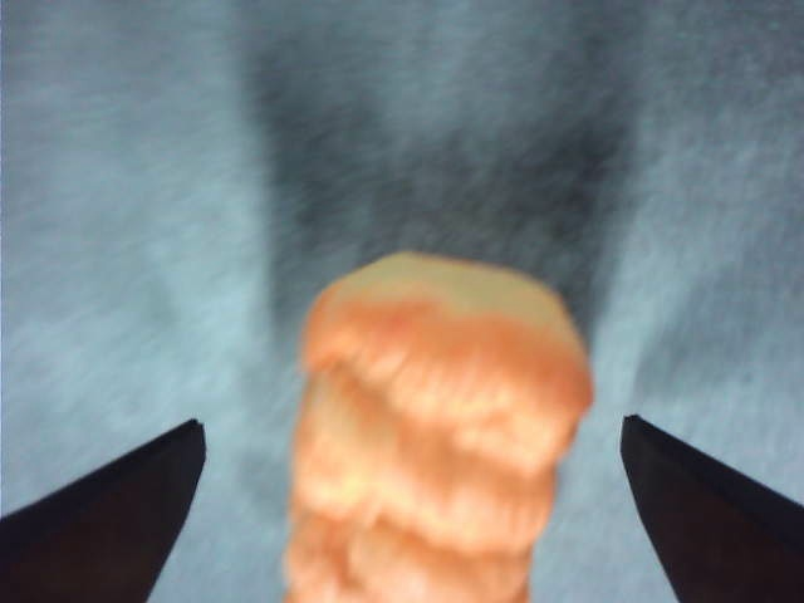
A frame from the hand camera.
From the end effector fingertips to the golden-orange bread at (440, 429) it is 2 cm.
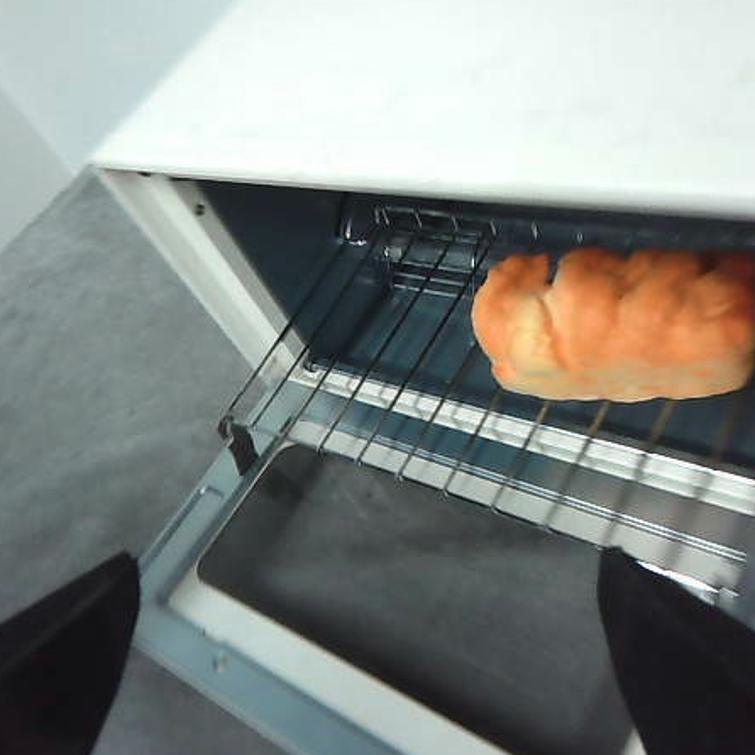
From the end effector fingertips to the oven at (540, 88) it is 16 cm.
